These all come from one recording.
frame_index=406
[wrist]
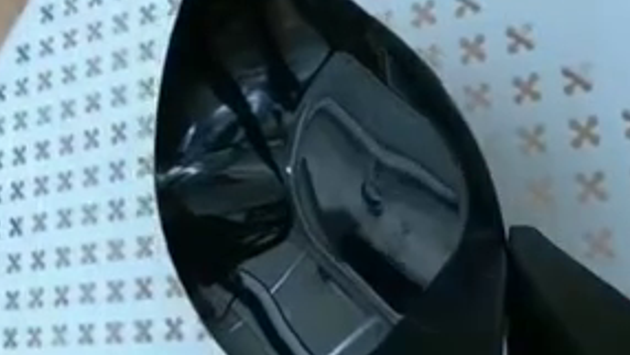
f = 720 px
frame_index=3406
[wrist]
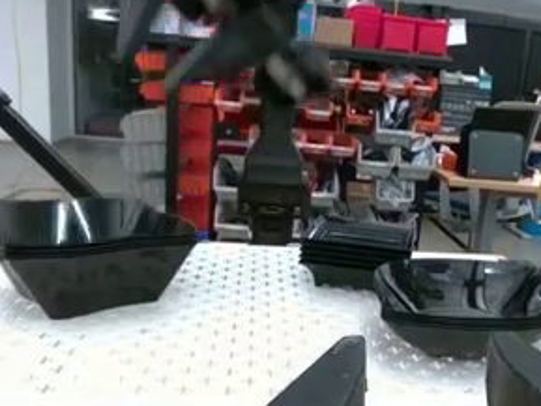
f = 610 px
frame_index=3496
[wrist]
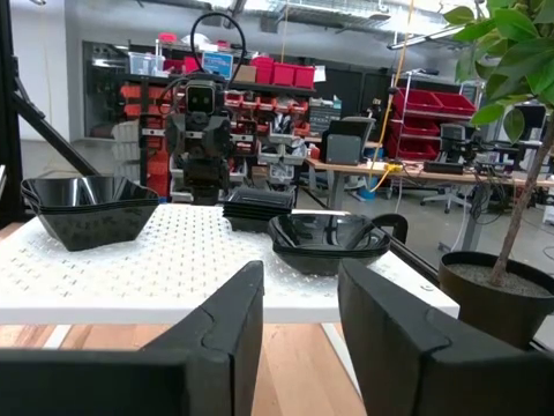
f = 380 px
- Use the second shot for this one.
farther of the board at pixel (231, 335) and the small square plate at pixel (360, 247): the small square plate
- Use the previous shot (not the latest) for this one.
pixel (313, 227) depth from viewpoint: 0.378 metres
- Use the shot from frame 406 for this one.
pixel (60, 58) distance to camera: 0.238 metres
